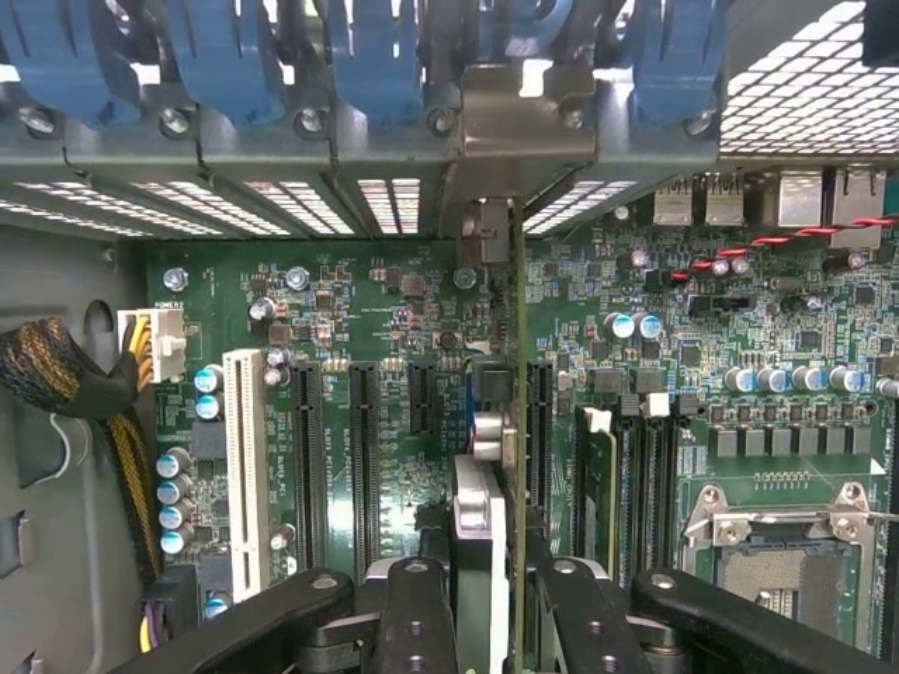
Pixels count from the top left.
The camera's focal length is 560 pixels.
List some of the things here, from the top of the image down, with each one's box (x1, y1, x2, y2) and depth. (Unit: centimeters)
blue plastic clip: [167, 0, 285, 128], 7.1 cm
blue plastic clip: [0, 0, 140, 131], 7.0 cm
blue plastic clip: [326, 0, 423, 126], 7.5 cm
blue plastic clip: [622, 0, 730, 126], 7.3 cm
blue plastic clip: [506, 0, 573, 59], 7.8 cm
green motherboard: [147, 204, 899, 653], 20.4 cm
white power connector: [117, 308, 187, 383], 17.6 cm
black cable bundle: [0, 317, 163, 587], 12.4 cm
white expansion slot: [223, 348, 270, 602], 18.1 cm
black expansion slot: [527, 361, 553, 528], 19.3 cm
black expansion slot: [350, 362, 379, 583], 19.5 cm
black expansion slot: [291, 362, 327, 570], 19.5 cm
black expansion slot: [407, 362, 440, 435], 19.5 cm
silver capacitor: [792, 366, 827, 392], 19.8 cm
silver capacitor: [723, 366, 756, 393], 19.7 cm
silver capacitor: [757, 366, 788, 393], 19.7 cm
silver capacitor: [156, 447, 192, 479], 18.8 cm
silver capacitor: [156, 475, 192, 505], 18.9 cm
silver capacitor: [159, 498, 195, 531], 18.9 cm
silver capacitor: [160, 524, 194, 555], 18.9 cm

